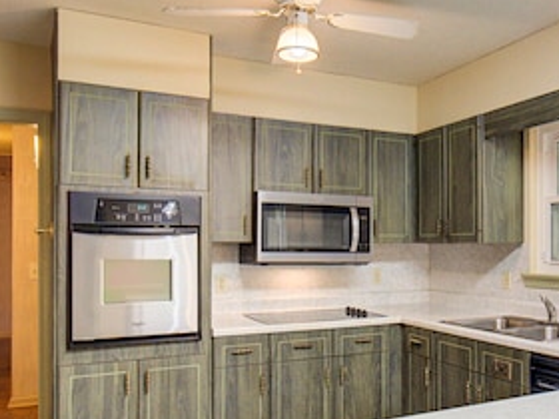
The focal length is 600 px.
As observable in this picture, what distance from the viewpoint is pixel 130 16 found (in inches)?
126

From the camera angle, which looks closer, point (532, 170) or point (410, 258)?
point (532, 170)

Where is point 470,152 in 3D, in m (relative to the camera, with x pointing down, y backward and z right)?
(-0.35, -3.57, 1.18)

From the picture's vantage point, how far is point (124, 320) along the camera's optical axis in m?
3.12

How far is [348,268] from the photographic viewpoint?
4.23 metres

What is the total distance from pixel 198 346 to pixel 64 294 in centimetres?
69

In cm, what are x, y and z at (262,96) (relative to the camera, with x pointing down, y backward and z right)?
(-70, -385, -8)

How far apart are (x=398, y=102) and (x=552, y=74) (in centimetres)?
136

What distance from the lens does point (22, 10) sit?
3.16m

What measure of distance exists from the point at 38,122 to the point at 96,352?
137 centimetres

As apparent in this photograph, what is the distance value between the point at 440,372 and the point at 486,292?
85cm

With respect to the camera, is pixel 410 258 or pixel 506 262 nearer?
pixel 506 262

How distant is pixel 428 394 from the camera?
325 centimetres

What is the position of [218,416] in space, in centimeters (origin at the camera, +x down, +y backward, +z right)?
(110, -327, -30)

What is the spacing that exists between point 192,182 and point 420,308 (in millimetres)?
1838

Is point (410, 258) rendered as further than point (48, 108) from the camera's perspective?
Yes

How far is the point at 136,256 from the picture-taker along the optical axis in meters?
3.17

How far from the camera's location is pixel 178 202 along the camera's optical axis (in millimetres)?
3254

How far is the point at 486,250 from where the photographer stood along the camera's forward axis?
381 centimetres

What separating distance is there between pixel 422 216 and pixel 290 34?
6.43 ft

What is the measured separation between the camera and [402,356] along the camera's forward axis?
3546 mm
